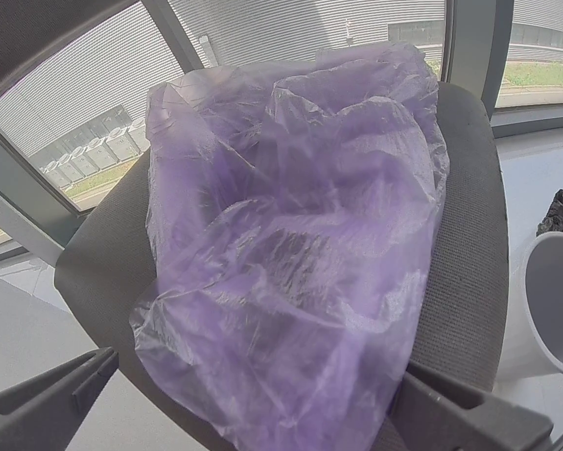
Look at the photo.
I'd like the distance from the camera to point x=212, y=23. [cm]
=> 46.2 cm
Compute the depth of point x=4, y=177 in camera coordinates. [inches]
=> 20.1 in
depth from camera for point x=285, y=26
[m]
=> 0.500 m
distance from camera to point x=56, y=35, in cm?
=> 14.0 cm
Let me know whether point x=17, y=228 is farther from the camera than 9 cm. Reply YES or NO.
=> YES
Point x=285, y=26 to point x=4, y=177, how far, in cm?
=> 95.7 cm
